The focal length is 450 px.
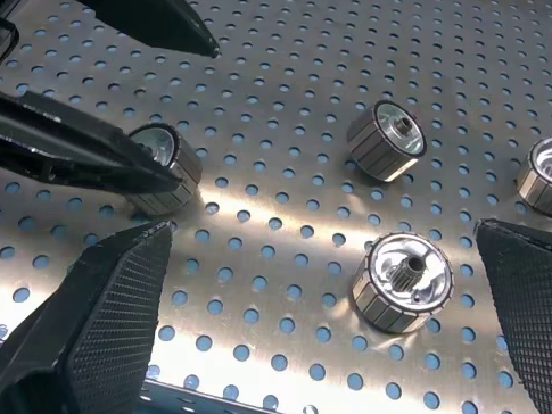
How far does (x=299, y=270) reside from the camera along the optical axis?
20.5 cm

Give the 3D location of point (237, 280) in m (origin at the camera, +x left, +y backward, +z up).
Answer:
(0.017, -0.198, -0.032)

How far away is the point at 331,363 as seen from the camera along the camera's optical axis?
185 millimetres

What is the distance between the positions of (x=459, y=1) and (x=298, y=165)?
0.754 feet

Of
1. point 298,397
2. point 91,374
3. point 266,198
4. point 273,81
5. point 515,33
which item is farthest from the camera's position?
point 515,33

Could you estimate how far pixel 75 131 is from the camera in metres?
0.129

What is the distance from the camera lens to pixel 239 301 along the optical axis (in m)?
0.193

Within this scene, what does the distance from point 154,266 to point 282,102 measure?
18.6cm

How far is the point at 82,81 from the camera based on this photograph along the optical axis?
0.250 m

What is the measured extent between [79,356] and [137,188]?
99 millimetres

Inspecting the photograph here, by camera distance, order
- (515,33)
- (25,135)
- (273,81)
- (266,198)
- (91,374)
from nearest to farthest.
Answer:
1. (91,374)
2. (25,135)
3. (266,198)
4. (273,81)
5. (515,33)

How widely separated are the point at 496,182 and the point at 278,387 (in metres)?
0.167

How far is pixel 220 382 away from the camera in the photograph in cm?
17.5

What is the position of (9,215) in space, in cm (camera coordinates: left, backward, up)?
(11.9, -19.9, -0.4)

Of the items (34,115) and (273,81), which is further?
(273,81)

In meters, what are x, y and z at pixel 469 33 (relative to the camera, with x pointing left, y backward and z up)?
(-0.146, -0.331, 0.131)

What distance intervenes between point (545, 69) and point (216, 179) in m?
0.256

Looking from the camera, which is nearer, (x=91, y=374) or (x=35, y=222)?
(x=91, y=374)

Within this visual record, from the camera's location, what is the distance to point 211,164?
23.0 cm

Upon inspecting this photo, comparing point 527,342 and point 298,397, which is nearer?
point 527,342

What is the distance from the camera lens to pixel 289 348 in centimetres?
18.5

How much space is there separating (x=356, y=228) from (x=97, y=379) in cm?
16.9

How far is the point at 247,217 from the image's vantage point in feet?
0.713
